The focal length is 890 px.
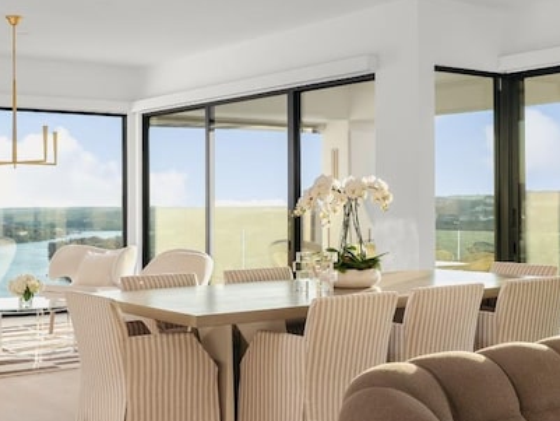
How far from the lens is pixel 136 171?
10.2 metres

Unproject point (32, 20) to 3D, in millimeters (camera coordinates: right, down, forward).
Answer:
(-2066, -1590, 7310)

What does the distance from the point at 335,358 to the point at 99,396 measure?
1203 mm

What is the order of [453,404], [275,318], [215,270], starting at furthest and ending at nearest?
[215,270], [275,318], [453,404]

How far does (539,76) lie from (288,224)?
2.52 meters

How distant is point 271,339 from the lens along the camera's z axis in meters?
4.36

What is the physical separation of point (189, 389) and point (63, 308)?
5.03m

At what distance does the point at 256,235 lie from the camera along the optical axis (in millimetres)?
8671

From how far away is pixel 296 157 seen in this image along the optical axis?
316 inches

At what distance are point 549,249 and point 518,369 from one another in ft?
15.2

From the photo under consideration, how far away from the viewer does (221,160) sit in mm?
9187

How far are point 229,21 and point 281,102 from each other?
104 centimetres

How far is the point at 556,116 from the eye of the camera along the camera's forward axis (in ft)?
23.0

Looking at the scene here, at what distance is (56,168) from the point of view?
32.4 ft

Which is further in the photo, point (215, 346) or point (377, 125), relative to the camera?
point (377, 125)

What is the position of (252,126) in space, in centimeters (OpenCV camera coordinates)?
(-27, -82, 866)

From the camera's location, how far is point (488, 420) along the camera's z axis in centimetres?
242

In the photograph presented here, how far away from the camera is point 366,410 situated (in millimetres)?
2186

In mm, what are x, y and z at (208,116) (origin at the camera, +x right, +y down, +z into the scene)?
(-744, -977, 9252)

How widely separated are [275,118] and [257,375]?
4.23 meters

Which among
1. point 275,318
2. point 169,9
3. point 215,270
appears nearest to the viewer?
point 275,318

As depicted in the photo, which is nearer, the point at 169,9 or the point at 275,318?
the point at 275,318
